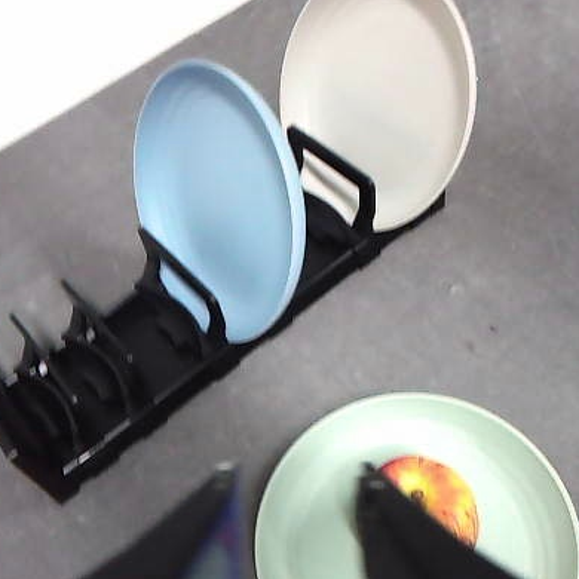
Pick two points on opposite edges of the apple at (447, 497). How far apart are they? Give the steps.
Physical span: about 6.1 cm
Edge pixels: (399, 457), (478, 523)
Apparent span = sqrt((478 - 399)^2 + (523 - 457)^2) = 103 px
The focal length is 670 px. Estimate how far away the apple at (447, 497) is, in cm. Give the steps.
Distance from the camera = focal length * physical span / apparent span = 670 * 6.1 / 103 = 39.7 cm
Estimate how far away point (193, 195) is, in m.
0.541
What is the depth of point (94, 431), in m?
0.504
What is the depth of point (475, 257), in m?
0.565
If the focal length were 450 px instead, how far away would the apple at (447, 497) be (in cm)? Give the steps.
Distance from the camera = focal length * physical span / apparent span = 450 * 6.1 / 103 = 26.7 cm
